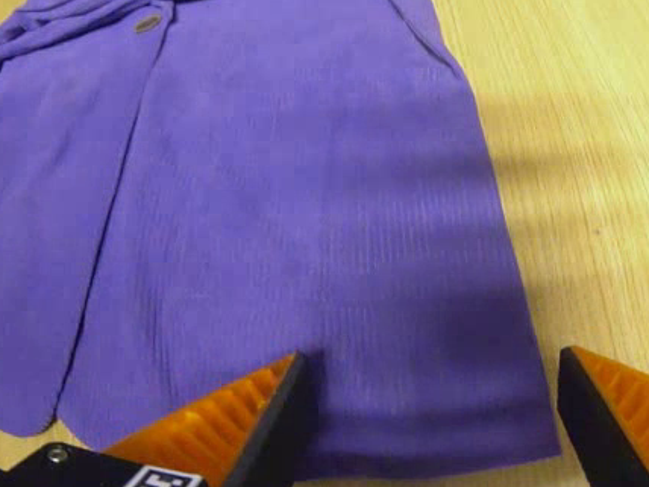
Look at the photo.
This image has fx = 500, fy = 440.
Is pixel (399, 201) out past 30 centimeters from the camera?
No
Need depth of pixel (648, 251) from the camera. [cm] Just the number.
17.4
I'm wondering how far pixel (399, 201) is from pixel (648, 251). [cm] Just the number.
11.1
